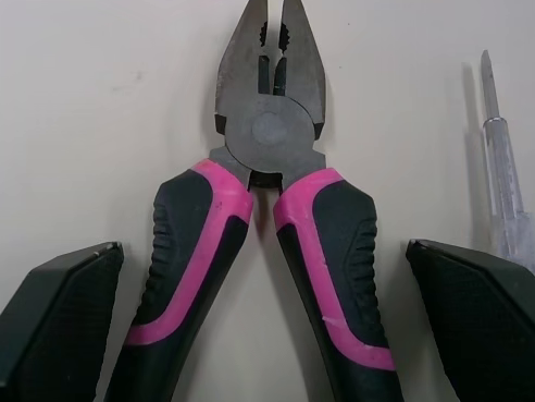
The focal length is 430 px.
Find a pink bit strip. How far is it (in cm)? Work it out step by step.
Pixel: (294, 207)
Endpoints: (302, 178), (353, 361)
Apparent span = sqrt((353 - 302)^2 + (361 - 178)^2) = 190 px
Real span ≈ 3.9 cm
Depth = focal length * real span / apparent span = 430 * 3.9 / 190 = 8.8 cm
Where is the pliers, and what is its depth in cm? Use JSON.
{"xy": [270, 125], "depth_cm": 10.3}
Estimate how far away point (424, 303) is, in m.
0.097
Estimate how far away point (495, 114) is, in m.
0.123
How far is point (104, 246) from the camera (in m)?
0.096
